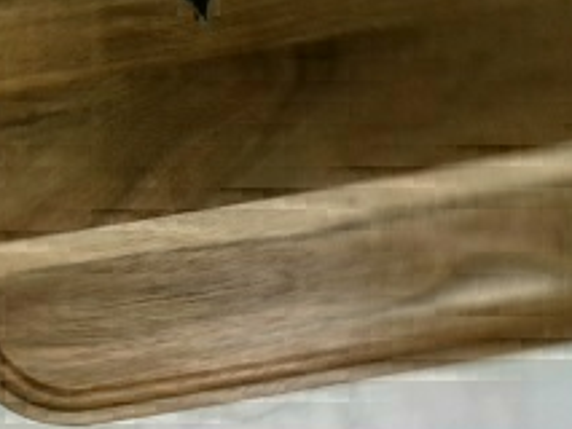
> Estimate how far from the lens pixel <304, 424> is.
Maybe 40.0 centimetres.
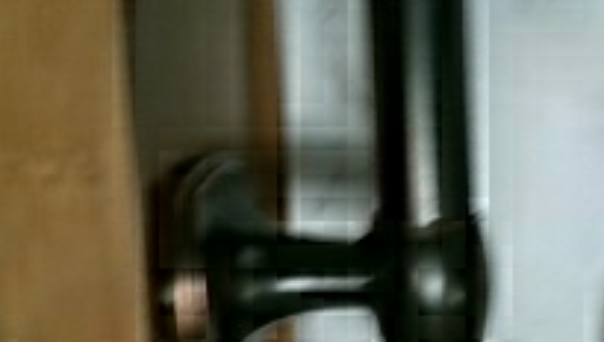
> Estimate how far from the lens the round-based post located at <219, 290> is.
Maybe 18.4 centimetres.
